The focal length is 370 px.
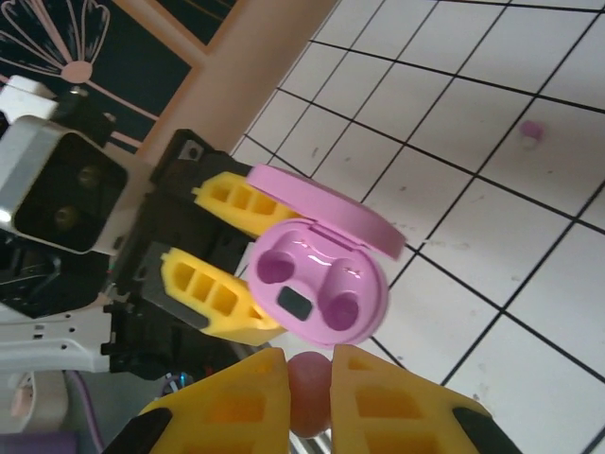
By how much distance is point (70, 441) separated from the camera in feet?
2.022

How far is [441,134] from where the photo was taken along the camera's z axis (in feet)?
1.405

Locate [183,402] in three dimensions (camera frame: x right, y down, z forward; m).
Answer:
(-0.021, 0.030, 0.065)

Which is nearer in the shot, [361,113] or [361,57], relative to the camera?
[361,113]

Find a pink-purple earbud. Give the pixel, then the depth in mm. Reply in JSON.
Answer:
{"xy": [307, 397], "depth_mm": 88}

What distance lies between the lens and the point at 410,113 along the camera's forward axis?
46.6 cm

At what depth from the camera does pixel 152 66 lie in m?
0.606

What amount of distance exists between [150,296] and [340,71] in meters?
0.510

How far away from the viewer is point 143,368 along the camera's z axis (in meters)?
0.424

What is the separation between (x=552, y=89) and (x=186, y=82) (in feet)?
1.779

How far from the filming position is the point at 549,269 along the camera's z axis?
0.318 meters

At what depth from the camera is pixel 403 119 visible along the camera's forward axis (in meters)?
0.470

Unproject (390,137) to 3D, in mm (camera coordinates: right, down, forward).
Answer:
(112, -118, 471)

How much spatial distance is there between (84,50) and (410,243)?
540 millimetres

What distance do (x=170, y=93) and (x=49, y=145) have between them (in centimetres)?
56.9

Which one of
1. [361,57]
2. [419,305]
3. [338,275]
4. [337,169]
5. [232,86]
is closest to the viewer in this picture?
[338,275]

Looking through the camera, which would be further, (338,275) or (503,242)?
(503,242)

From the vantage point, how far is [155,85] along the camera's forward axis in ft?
2.038
